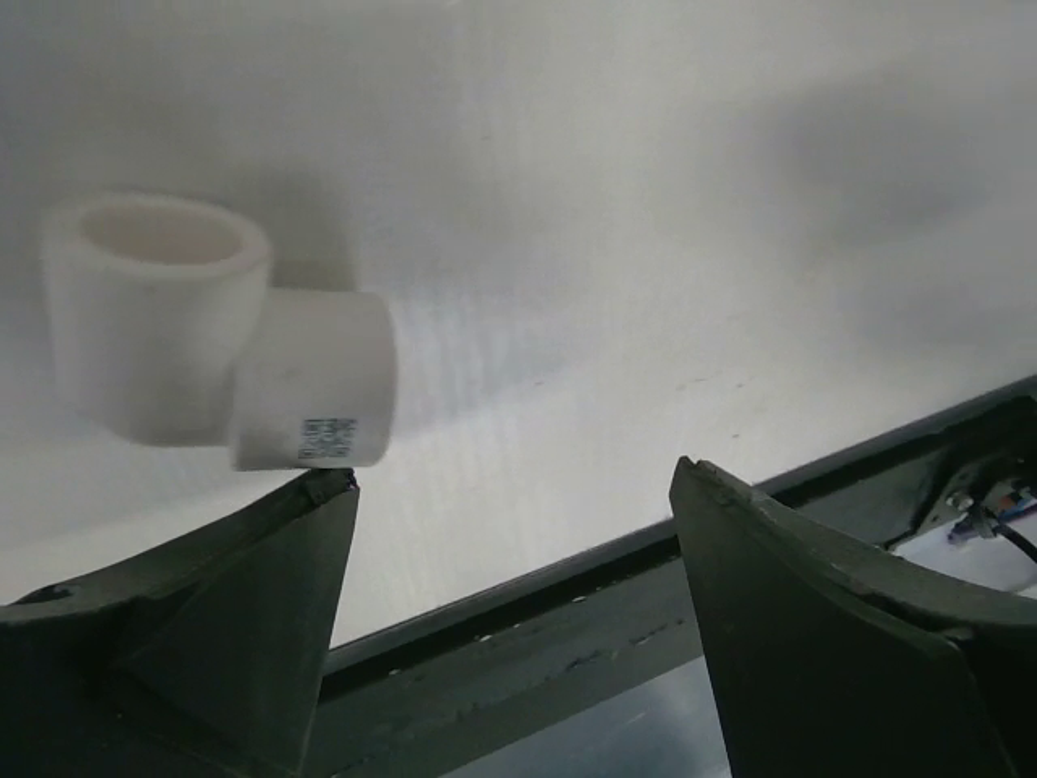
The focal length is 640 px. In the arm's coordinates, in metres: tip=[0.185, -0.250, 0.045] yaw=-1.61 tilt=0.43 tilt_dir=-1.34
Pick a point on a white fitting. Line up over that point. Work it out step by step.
White fitting: pixel (156, 276)
Spot straight below the gripper: (464, 380)
Error right in the image: about -0.054 m
Error up in the image: about 0.065 m
Image right, in the arm's axes = (cos(yaw), sin(yaw)) = (cos(-1.61), sin(-1.61)) = (-0.039, -0.999)
Image up, in the arm's axes = (-sin(yaw), cos(yaw)) = (0.999, -0.039)
Move = error right * image right + error up * image up = -0.054 * (-0.039, -0.999) + 0.065 * (0.999, -0.039) = (0.067, 0.051) m
New position = tip + move = (0.185, -0.250) + (0.067, 0.051) = (0.252, -0.199) m
Length of the move = sqrt(0.067^2 + 0.051^2) = 0.084 m
Lined up already (within 0.02 m)? 0.084 >= 0.02, so no
